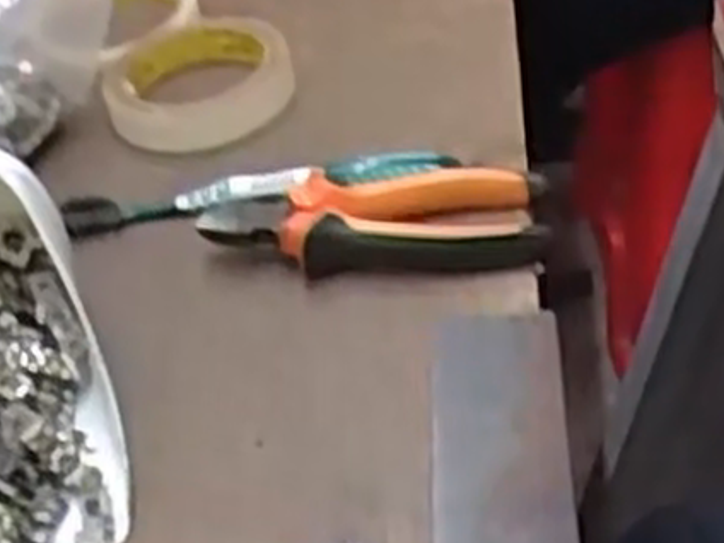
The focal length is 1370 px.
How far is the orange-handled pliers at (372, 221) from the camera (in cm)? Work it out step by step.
Edge pixels: (195, 225), (533, 216)
True span across the view ≈ 14.8 cm
Span in the image = √((533 - 195)² + (225 - 216)²) = 338 px
Depth = focal length · true span / span in the image = 1370 · 14.8 / 338 = 60.0 cm
